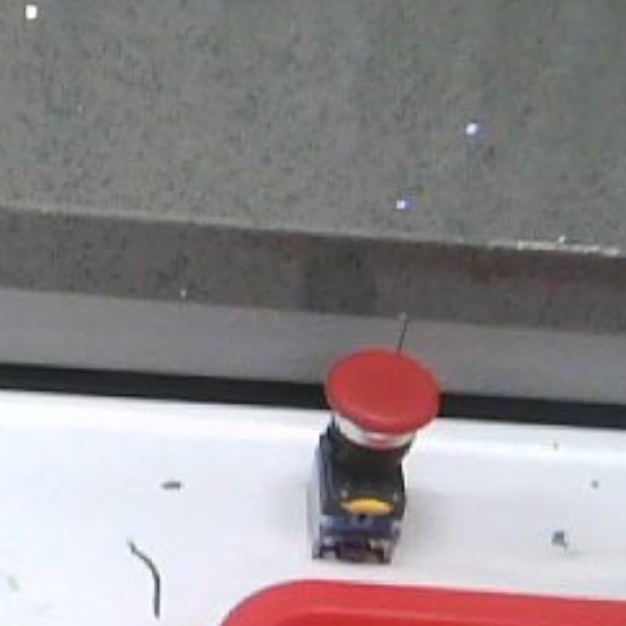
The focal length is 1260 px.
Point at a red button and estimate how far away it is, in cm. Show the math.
Location: (379, 387)
Edge pixels: (325, 391), (436, 391)
Span in pixels = 436 − 325 = 111 px
Physical span ≈ 3.8 cm
Distance = focal length × physical span / span in pixels = 1260 × 3.8 / 111 = 43.1 cm
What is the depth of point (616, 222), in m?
0.481
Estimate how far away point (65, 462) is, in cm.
49.4
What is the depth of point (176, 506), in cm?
48.0
